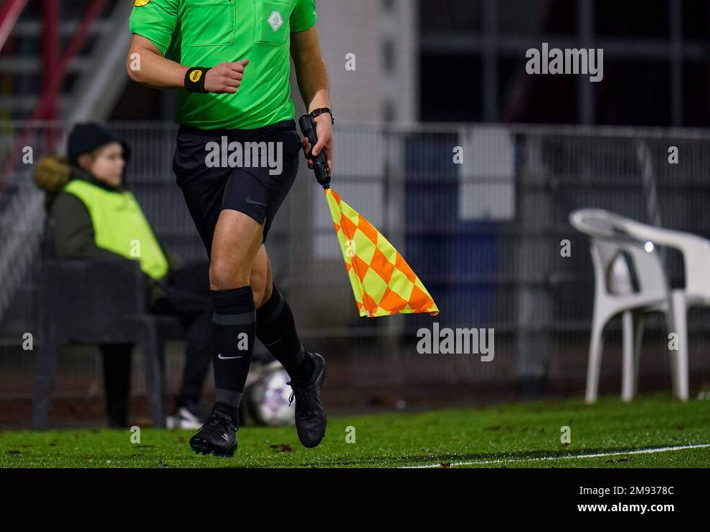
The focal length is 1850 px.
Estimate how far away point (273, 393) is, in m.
10.047
